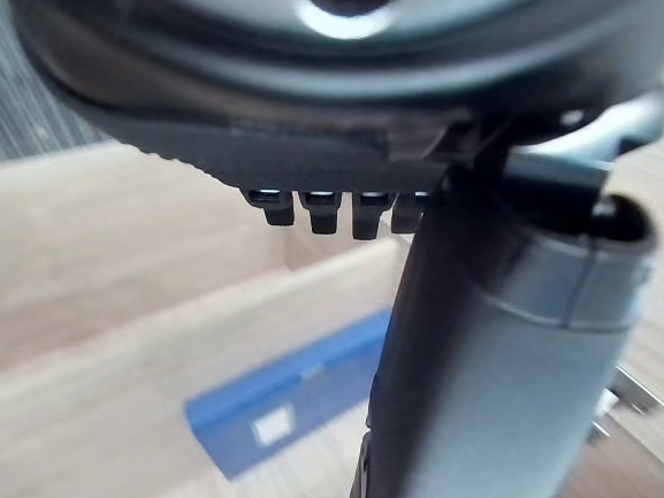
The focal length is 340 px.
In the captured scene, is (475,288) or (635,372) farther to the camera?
(635,372)

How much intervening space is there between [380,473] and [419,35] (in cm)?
7.3

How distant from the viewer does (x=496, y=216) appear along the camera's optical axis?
0.041 meters

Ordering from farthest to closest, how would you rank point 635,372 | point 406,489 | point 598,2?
1. point 635,372
2. point 406,489
3. point 598,2

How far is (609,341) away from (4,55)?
70.7 centimetres

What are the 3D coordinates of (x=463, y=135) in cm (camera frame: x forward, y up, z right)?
(4.7, 1.5, 1.8)

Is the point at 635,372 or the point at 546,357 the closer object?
the point at 546,357

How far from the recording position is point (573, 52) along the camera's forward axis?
3.8cm

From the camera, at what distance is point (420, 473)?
55mm

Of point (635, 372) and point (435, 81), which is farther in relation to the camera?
point (635, 372)

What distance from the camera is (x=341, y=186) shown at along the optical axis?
0.249 ft

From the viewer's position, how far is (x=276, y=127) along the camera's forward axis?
0.159 feet

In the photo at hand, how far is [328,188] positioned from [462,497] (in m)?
0.065

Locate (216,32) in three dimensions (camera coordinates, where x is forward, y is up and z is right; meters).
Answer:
(0.041, 0.024, -0.013)

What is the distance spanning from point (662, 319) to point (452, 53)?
28.2cm

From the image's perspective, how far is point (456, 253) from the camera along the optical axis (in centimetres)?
4.6

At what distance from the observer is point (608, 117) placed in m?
0.042

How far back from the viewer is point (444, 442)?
5.1 centimetres

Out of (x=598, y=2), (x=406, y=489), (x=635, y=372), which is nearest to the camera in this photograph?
(x=598, y=2)

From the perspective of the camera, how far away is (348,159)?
2.21 inches

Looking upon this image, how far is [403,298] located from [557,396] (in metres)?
0.027

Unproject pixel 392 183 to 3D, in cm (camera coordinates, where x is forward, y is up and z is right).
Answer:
(6.7, 1.3, 1.2)

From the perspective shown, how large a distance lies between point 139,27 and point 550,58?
0.152ft
